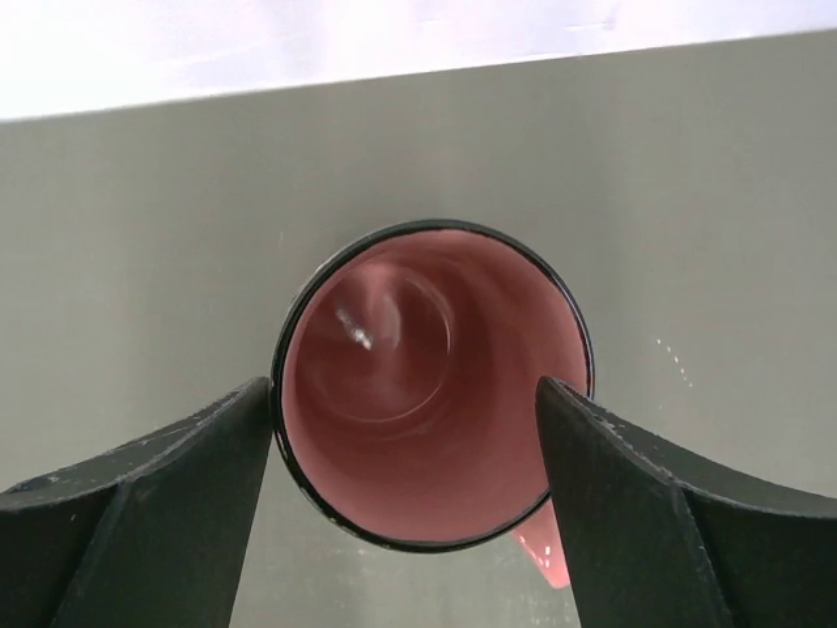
**Question:** The pink mug @ <420, 339> closer than 8 inches to the fingertips? Return a boolean.
**Answer:** true

